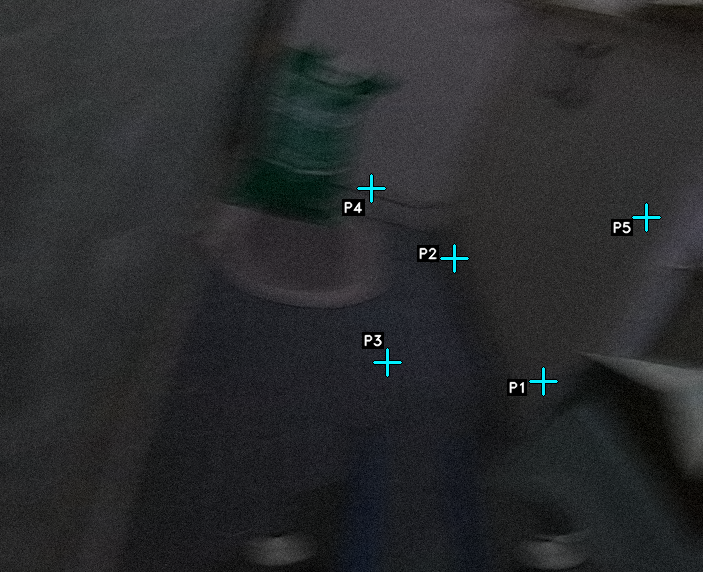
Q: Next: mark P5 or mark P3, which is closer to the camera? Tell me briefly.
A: Mark P5, by the look of it.
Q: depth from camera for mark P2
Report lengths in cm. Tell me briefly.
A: Roughly 142.0 cm from the viewpoint.
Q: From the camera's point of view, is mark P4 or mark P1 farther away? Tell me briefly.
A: Mark P4 is the more distant one.
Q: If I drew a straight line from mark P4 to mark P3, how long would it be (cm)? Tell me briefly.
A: Estimated: 66.6 cm.
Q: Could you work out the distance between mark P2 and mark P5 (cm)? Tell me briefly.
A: They're about 74.9 cm apart.
